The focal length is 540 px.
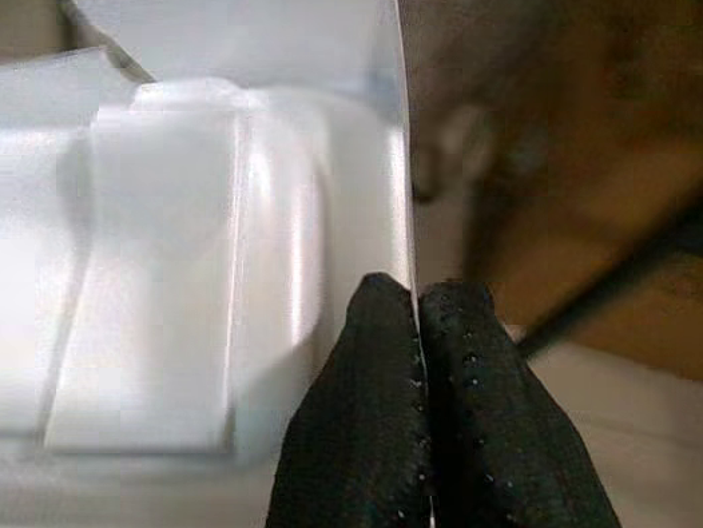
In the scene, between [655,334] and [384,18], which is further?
[655,334]

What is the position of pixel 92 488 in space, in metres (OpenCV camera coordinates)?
(-0.043, 0.037, 0.092)

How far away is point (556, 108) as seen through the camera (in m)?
0.770

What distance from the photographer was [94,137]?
0.396 feet

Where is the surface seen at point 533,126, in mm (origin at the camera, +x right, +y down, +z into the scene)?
(279, -210, 805)

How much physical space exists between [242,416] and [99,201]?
0.191ft

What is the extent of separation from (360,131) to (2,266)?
8.2cm

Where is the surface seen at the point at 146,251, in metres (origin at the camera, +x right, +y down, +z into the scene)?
(-0.041, -0.002, 0.108)

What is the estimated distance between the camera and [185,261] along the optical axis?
106 mm

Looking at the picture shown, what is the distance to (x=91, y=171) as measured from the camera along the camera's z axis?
12.0 centimetres

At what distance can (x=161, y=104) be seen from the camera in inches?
4.87

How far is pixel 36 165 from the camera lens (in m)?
0.125

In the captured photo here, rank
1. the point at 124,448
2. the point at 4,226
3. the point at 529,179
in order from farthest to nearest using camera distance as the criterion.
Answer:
the point at 529,179 → the point at 4,226 → the point at 124,448

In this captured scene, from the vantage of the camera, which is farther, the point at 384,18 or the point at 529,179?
the point at 529,179

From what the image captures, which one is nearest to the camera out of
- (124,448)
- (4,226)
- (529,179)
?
(124,448)

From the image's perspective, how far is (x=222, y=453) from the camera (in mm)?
89

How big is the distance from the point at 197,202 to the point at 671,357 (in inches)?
36.64

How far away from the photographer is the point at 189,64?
0.444 feet

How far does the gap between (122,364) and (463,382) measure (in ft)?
0.210

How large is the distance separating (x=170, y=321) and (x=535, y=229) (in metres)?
0.708

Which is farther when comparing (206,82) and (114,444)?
(206,82)

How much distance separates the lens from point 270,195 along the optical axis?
11.4 cm

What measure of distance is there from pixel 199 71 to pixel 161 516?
101mm
